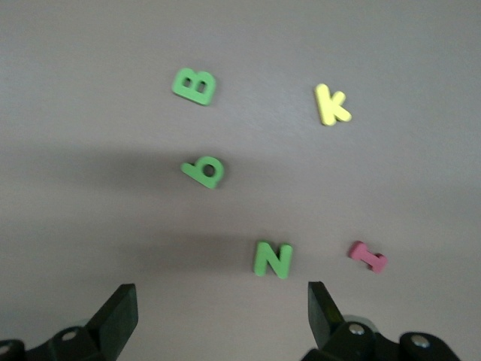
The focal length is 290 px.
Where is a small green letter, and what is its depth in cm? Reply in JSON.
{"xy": [196, 86], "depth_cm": 23.1}
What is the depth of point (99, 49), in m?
0.230
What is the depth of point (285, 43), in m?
0.235
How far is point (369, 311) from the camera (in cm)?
27.2
